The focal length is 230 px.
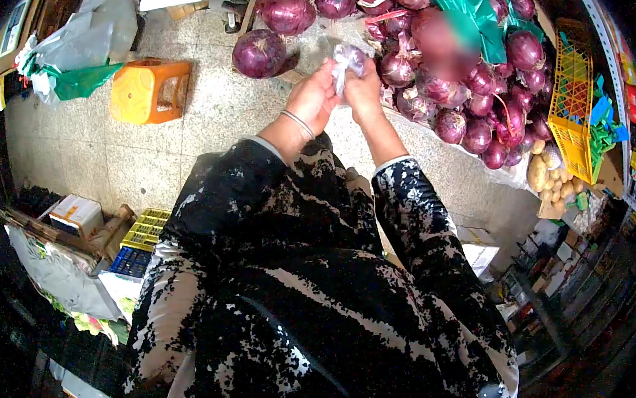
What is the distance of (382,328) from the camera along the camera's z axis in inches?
6.06

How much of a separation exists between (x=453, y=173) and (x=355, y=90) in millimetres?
1378

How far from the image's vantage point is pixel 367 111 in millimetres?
325

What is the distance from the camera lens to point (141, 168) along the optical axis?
110.3 cm

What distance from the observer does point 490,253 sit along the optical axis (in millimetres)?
1473

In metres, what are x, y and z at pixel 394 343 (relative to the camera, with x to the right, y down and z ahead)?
(0.058, 0.107, 0.142)

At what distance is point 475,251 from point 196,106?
6.701 feet

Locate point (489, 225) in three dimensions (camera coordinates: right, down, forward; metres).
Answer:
(1.617, 0.235, 1.733)

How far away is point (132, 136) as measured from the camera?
1.009 m

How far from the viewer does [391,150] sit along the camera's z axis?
0.333 m

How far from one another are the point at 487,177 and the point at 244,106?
1.131 meters

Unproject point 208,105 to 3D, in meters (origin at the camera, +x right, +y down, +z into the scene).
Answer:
(-0.542, -0.468, 0.998)

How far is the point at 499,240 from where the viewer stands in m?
1.846

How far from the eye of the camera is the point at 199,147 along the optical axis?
108.6cm

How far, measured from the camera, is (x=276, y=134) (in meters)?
0.282

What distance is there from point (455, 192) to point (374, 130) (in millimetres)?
1480
